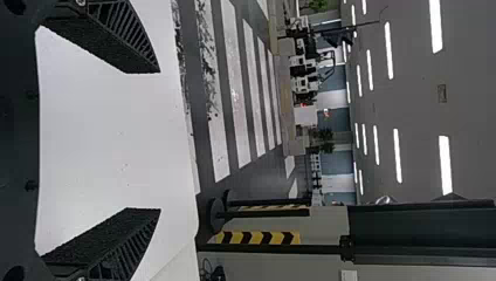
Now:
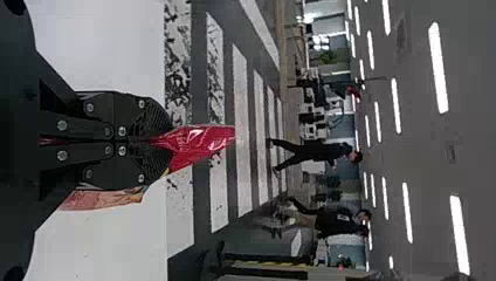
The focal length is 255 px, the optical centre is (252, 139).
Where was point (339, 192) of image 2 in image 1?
[332, 144]
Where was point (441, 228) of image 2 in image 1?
[429, 166]
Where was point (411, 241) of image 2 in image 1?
[400, 181]
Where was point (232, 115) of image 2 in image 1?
[225, 67]
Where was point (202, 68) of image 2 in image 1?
[191, 16]
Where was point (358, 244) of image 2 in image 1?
[350, 190]
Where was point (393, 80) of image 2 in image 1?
[387, 24]
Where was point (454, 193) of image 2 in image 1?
[443, 133]
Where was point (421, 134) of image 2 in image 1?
[414, 77]
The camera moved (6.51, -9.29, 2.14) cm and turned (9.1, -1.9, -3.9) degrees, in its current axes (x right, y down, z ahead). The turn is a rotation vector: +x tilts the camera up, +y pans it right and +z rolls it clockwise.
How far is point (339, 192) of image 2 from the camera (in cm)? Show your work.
Same point in image 1: (332, 144)
Lens distortion: small
With the camera's turn undone = (332, 144) rotated by (-9.1, 1.9, 3.9) degrees = (341, 191)
Disparity in x = 341 − 339 = 2 px, too small to triangulate
Estimated depth ≈ 1394.9 cm
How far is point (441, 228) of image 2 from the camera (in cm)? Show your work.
Same point in image 1: (429, 166)
Lens distortion: small
With the camera's turn undone = (429, 166) rotated by (-9.1, 1.9, 3.9) degrees = (444, 222)
Disparity in y = 222 − 228 = -6 px, too small to triangulate
Estimated depth ≈ 386.4 cm
